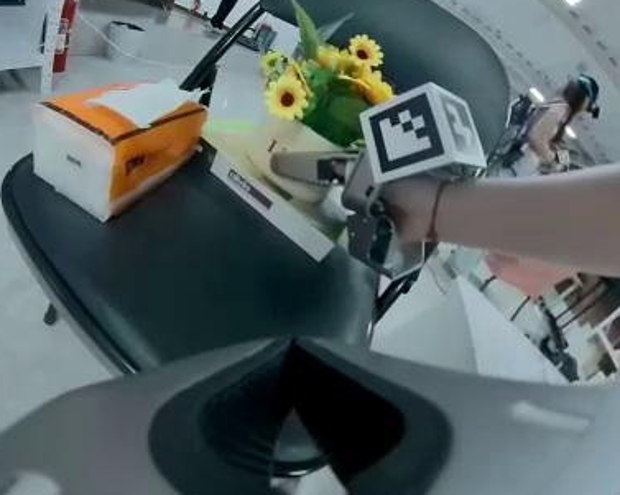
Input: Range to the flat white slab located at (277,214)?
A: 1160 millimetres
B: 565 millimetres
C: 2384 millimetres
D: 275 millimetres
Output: D
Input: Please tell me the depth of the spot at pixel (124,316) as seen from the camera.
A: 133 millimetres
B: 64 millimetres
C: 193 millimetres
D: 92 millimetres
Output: A
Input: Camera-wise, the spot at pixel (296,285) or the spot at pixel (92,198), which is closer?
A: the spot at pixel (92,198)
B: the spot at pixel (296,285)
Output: A
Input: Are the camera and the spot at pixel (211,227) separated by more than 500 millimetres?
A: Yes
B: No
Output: B
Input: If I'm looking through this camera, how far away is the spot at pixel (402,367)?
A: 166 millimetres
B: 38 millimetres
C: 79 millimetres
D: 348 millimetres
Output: C
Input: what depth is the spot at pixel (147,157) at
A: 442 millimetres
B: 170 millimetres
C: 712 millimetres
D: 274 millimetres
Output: B
